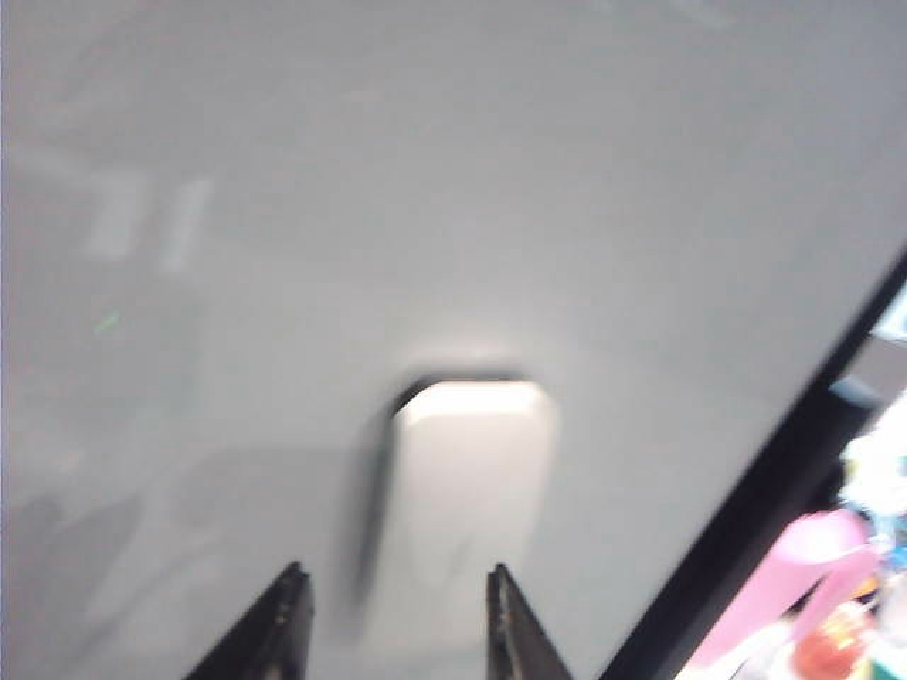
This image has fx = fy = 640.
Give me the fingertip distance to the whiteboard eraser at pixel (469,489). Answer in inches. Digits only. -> 6.9
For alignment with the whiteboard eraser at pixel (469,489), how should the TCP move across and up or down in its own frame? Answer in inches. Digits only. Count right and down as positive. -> (0.4, 4.4)
